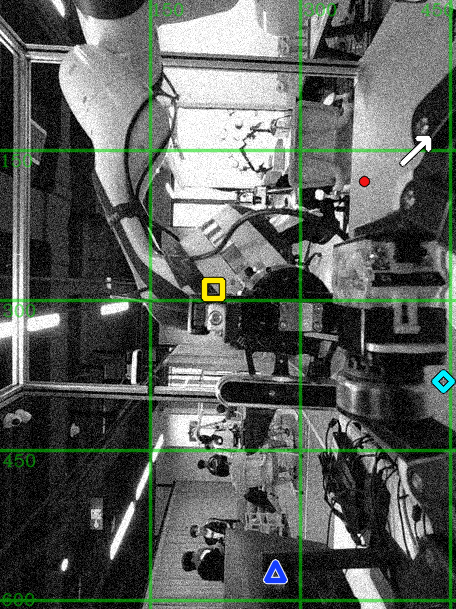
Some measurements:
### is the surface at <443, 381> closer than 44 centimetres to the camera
no

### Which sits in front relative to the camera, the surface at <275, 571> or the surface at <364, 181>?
the surface at <275, 571>

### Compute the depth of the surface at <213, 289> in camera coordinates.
39.4 centimetres

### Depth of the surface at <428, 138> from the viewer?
9.9 centimetres

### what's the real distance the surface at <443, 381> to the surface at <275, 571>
60.9 centimetres

